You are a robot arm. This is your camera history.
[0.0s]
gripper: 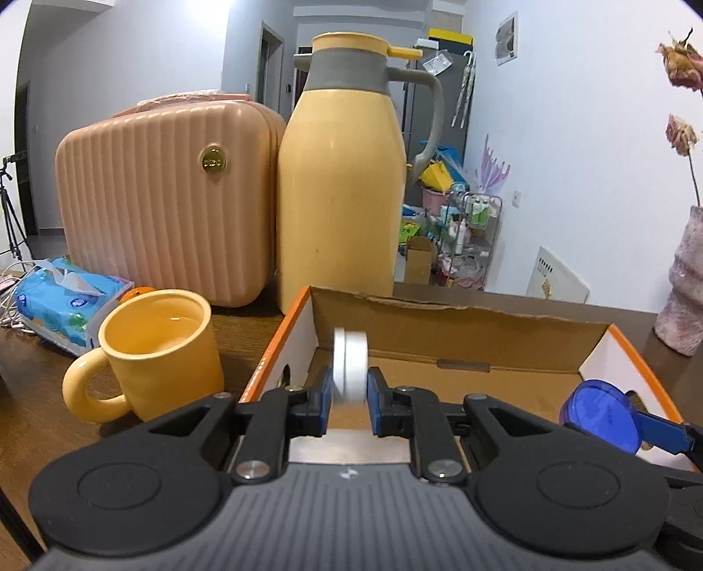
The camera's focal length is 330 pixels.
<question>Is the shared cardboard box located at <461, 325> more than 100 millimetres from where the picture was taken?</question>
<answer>yes</answer>
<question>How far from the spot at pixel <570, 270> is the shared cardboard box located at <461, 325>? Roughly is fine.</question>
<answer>about 1038 millimetres</answer>
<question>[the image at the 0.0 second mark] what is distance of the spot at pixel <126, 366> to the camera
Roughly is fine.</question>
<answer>about 180 millimetres</answer>
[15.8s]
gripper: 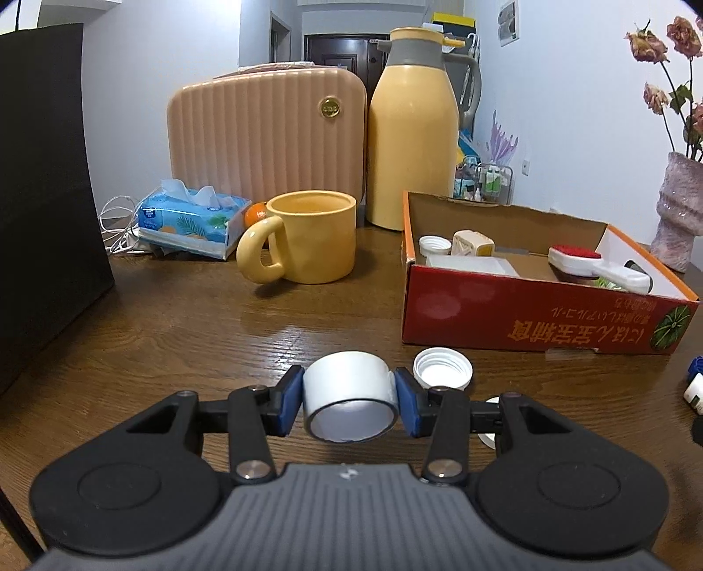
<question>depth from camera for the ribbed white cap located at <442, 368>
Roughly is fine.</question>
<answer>about 212 millimetres</answer>
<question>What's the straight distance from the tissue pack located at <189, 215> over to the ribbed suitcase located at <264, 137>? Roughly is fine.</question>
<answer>about 155 millimetres</answer>
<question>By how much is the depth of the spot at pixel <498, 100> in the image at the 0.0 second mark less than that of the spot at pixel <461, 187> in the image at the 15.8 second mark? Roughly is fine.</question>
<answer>432 millimetres</answer>
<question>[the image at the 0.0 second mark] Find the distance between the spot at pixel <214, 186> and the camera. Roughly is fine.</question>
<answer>about 289 millimetres</answer>
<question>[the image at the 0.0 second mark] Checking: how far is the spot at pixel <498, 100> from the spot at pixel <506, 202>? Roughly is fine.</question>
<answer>about 753 millimetres</answer>
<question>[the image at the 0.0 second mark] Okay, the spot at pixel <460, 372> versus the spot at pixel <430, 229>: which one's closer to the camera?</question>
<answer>the spot at pixel <460, 372></answer>
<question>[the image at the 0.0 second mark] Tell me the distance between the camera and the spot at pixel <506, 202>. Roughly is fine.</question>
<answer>about 1683 millimetres</answer>
